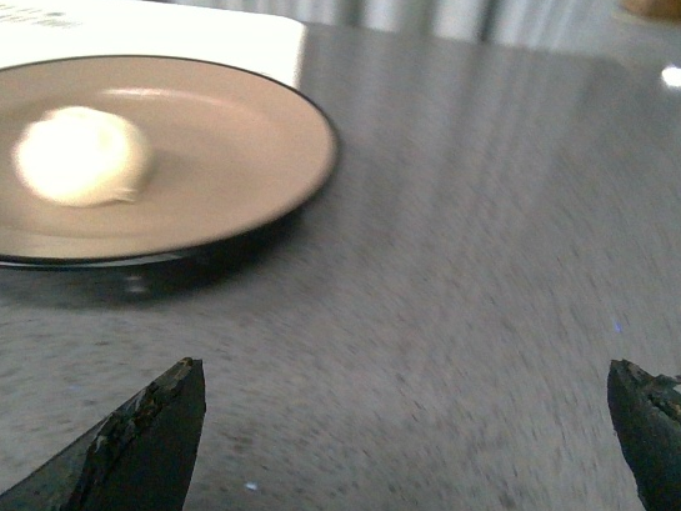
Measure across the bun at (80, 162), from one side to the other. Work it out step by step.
Real span ≈ 4.8 cm
Edges: (70, 205), (94, 109)
Apparent span = √((94 - 70)² + (205 - 109)²) = 99 px
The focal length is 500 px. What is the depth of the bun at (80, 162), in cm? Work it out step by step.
Distance from the camera = focal length · real span / apparent span = 500 · 4.8 / 99 = 24.2 cm
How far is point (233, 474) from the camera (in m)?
0.174
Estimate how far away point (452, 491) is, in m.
0.179
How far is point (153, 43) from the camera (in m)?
0.514
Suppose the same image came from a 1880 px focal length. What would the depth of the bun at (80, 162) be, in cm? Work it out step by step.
Distance from the camera = focal length · real span / apparent span = 1880 · 4.8 / 99 = 91.2 cm
